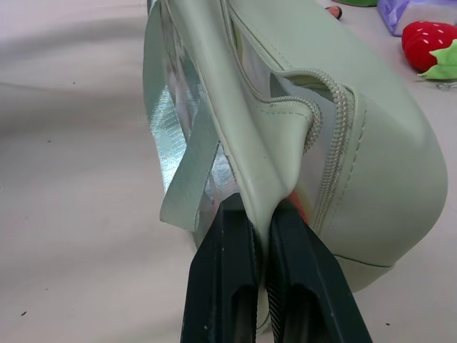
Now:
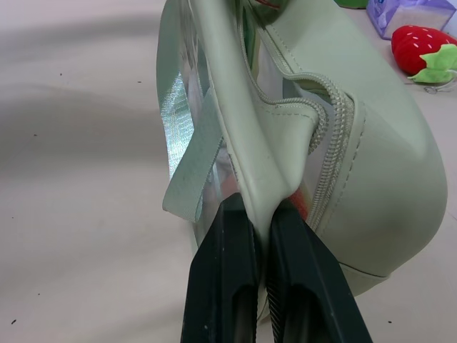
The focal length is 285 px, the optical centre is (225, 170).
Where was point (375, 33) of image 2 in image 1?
[386, 30]
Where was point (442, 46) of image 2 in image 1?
[453, 40]
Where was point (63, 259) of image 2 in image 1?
[68, 257]
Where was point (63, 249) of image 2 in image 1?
[69, 248]
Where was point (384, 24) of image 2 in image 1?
[394, 21]
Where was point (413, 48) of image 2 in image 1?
[423, 45]
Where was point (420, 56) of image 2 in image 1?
[430, 52]
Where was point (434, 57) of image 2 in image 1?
[445, 53]
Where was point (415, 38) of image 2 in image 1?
[425, 34]
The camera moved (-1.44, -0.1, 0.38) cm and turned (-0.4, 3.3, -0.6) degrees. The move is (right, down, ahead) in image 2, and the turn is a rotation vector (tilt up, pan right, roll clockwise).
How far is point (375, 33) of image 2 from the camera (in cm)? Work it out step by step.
Same point in image 1: (386, 30)
Lens distortion: small
Without the rotation = (386, 30) rotated by (0.4, -3.3, 0.6) degrees = (367, 33)
Shift in x = 367 − 375 = -8 px, too small to triangulate
Depth by eye ≈ 52.7 cm
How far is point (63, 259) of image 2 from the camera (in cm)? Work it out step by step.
Same point in image 1: (68, 257)
Lens distortion: small
Without the rotation = (68, 257) rotated by (0.4, -3.3, 0.6) degrees = (45, 256)
Shift in x = 45 − 63 = -18 px
Pixels from centre = 45 − 225 = -180 px
Depth = (focal length × move right − pixels from centre × move ahead) / shift = (285 × (-1.44) − (-180) × 0.38) / (-18) = (-410.4 − (-68.4)) / (-18) = -342 / (-18) = 19.0 cm
